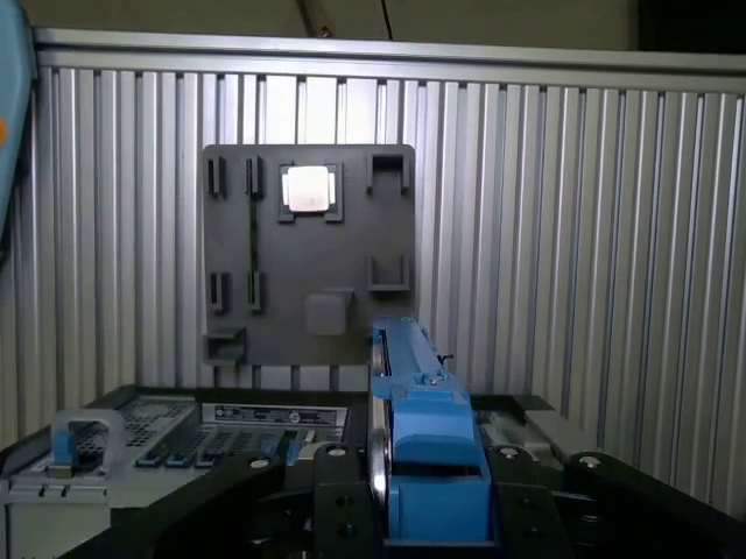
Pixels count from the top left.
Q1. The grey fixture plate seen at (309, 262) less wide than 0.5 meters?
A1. yes

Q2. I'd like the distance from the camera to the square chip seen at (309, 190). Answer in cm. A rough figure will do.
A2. The depth is 43 centimeters.

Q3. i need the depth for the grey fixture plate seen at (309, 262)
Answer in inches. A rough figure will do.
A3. It's 18 inches away.

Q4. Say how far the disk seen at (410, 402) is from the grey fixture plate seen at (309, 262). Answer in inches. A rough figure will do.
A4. Looks like 14 inches.

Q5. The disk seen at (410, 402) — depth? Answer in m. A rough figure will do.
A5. That's 0.11 meters.

